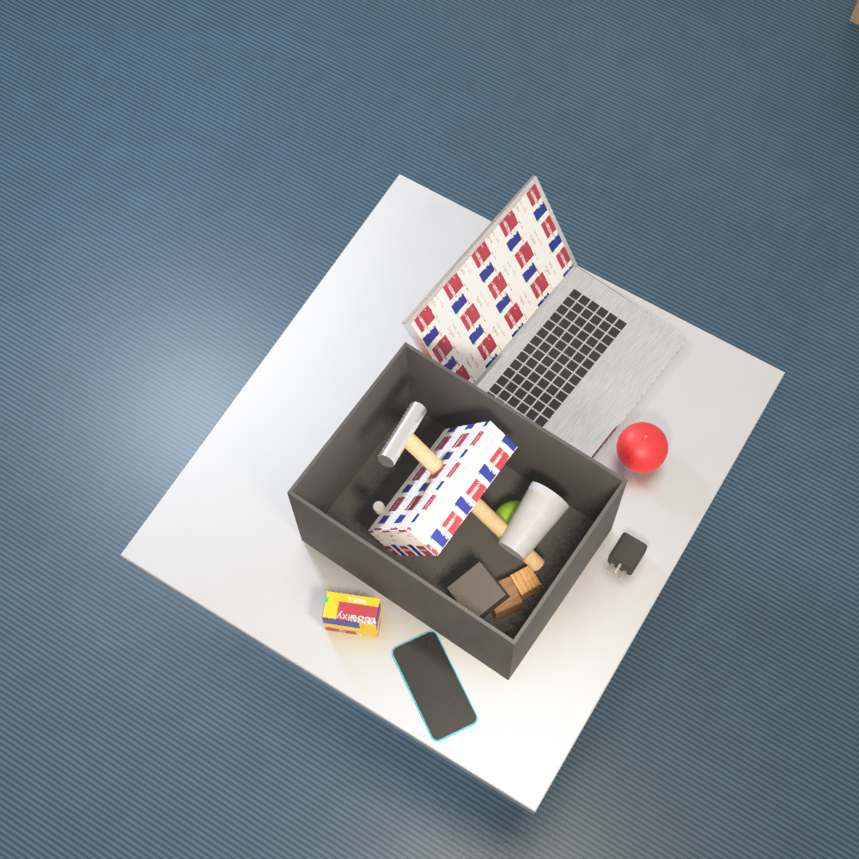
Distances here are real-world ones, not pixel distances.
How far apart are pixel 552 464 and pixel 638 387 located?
26.5 centimetres

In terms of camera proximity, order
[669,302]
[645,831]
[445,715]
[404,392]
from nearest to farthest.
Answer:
[445,715] < [404,392] < [645,831] < [669,302]

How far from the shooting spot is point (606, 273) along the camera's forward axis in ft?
10.71

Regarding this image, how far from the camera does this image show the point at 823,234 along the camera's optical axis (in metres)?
3.30

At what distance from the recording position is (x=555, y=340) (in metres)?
2.34

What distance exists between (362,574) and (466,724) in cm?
27.9

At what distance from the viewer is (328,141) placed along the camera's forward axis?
342.4 cm

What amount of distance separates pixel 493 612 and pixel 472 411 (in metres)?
0.31

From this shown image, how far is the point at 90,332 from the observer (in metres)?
3.22

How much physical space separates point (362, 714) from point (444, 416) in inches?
34.66

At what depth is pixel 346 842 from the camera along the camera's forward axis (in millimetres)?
2757

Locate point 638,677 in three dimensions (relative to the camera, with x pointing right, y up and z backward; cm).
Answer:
(43.9, -52.0, -288.1)

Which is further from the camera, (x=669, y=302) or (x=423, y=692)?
(x=669, y=302)

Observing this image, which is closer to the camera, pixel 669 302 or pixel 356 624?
pixel 356 624

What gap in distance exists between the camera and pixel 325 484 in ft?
7.01

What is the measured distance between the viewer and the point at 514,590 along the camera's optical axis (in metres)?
2.13

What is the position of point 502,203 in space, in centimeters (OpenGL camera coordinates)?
(17.7, 55.1, -334.5)
